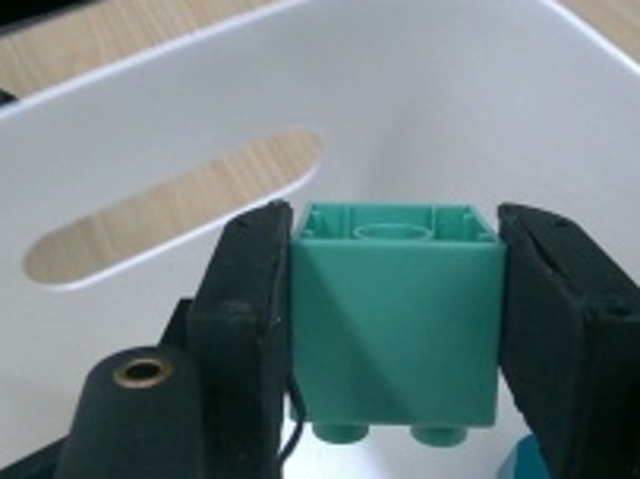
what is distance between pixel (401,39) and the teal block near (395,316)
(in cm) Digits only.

9.4

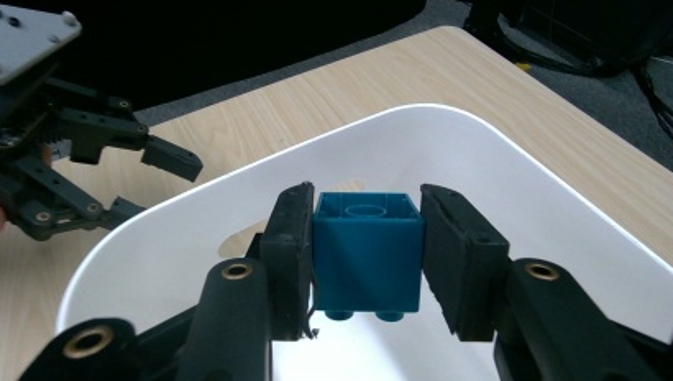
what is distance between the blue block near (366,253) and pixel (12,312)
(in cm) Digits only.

30.8

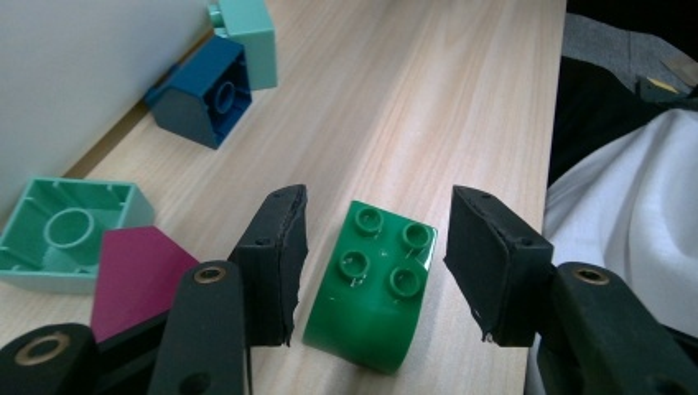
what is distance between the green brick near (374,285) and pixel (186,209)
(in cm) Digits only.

7.8

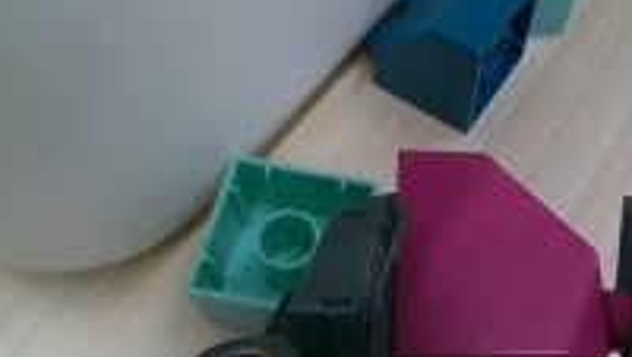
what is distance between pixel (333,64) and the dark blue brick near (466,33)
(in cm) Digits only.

3.5

